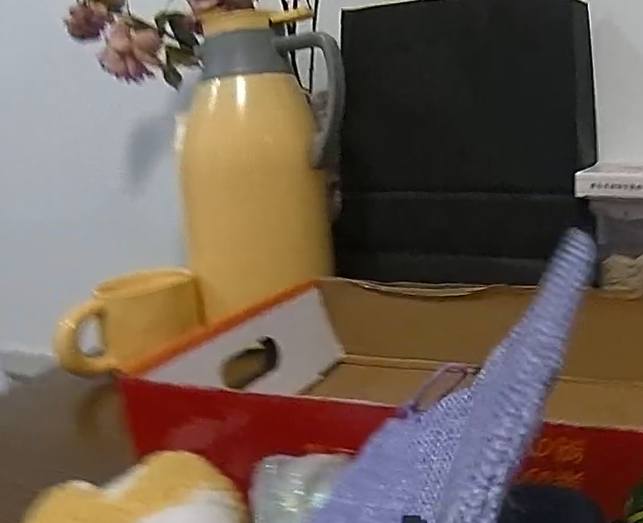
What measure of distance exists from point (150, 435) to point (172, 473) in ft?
0.333

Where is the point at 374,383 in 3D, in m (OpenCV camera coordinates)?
(0.038, 0.089, 0.474)

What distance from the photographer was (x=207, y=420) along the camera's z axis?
1.003 ft

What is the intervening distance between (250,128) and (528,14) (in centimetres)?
26.9

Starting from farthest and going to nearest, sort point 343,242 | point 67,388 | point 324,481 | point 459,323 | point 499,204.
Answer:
point 343,242 > point 499,204 > point 67,388 > point 459,323 > point 324,481

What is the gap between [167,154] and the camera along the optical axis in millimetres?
961

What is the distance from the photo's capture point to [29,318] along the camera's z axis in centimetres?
124.1

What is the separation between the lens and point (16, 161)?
1.178 meters

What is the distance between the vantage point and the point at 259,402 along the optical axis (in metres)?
0.287

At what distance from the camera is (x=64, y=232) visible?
112.6 cm

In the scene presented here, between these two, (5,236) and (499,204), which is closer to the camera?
(499,204)

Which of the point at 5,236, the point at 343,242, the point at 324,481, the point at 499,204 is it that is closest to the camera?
the point at 324,481

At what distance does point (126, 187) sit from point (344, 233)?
475 mm

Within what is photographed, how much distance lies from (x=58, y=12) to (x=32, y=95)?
162mm

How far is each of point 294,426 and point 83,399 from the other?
0.302 meters

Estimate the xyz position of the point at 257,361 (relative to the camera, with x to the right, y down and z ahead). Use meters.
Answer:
(-0.044, 0.066, 0.439)

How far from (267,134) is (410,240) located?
0.185 m

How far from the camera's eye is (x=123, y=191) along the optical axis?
1025 mm

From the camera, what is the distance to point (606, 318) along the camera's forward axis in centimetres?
42.0

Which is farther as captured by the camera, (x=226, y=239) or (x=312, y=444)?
(x=226, y=239)

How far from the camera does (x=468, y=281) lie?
62.5 cm

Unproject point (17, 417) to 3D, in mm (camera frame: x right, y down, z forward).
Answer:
(-256, 116, 490)

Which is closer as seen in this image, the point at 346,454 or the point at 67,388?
the point at 346,454
